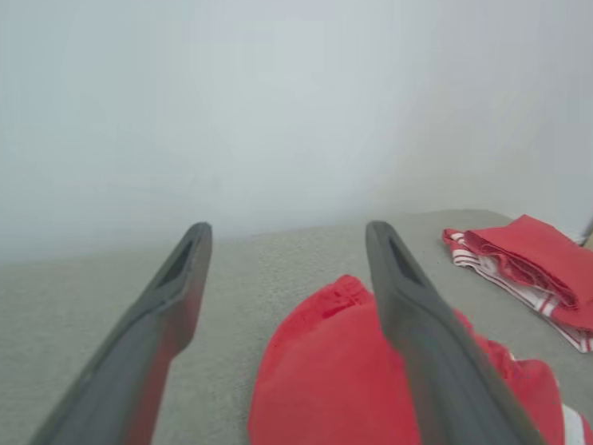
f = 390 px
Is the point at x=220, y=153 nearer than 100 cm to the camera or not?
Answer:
Yes.
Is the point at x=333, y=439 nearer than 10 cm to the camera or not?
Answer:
No.
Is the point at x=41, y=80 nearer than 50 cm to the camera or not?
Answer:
Yes.
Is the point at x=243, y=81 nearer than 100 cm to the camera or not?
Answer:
Yes.
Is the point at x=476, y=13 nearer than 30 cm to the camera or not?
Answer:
No.
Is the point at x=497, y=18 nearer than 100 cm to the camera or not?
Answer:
Yes.
